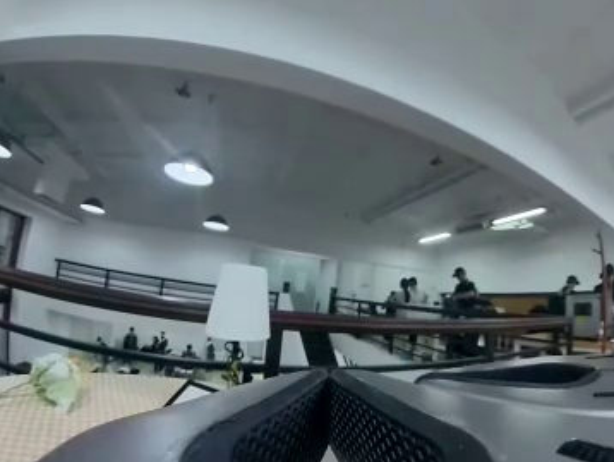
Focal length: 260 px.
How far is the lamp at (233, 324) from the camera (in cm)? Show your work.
Real span ≈ 13.6 cm
Opposite edges: (208, 324), (268, 324)
Span in pixels = 268 - 208 = 60 px
Depth = focal length * real span / span in pixels = 260 * 13.6 / 60 = 58.9 cm
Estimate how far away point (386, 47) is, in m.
1.369
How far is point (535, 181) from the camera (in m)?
1.771
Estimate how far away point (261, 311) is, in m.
0.583
